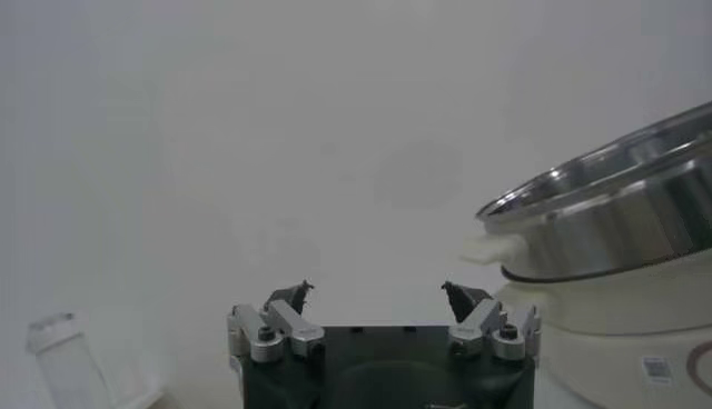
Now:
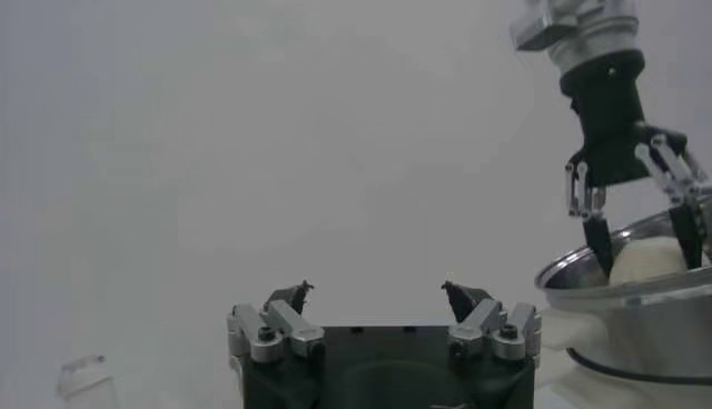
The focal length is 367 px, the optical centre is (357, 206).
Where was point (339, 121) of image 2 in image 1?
[298, 75]
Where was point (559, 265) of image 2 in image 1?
[500, 201]
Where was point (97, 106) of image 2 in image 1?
[38, 58]
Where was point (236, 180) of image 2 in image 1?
[196, 135]
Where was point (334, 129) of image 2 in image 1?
[293, 83]
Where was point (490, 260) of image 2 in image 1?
[444, 206]
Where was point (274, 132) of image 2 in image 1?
[232, 86]
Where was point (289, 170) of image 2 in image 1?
[250, 124]
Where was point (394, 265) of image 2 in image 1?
[355, 213]
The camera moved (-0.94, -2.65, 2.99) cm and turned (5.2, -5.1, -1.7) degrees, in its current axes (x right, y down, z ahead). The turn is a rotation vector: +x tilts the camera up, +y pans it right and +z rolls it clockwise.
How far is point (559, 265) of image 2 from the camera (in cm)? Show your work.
In image 1: (500, 201)
Lens distortion: small
Without the rotation = (500, 201) rotated by (-5.2, 5.1, 1.7) degrees = (539, 240)
Disparity in y = 240 − 265 = -25 px
Pixels from centre = 240 − 206 = 34 px
Depth = (focal length × move down − pixels from centre × move ahead) ÷ disparity = (367 × (-2.65) − 34 × 2.99) ÷ (-25) = (-972.55 − 101.66) ÷ (-25) = -1074.21 ÷ (-25) = 43.0 cm
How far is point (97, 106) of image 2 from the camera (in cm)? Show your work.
In image 1: (38, 58)
Lens distortion: small
Without the rotation = (38, 58) rotated by (-5.2, 5.1, 1.7) degrees = (103, 96)
Disparity in y = 96 − 106 = -10 px
Pixels from centre = 96 − 206 = -110 px
Depth = (focal length × move down − pixels from centre × move ahead) ÷ disparity = (367 × (-2.65) − (-110) × 2.99) ÷ (-10) = (-972.55 − (-328.9)) ÷ (-10) = -643.65 ÷ (-10) = 64.4 cm
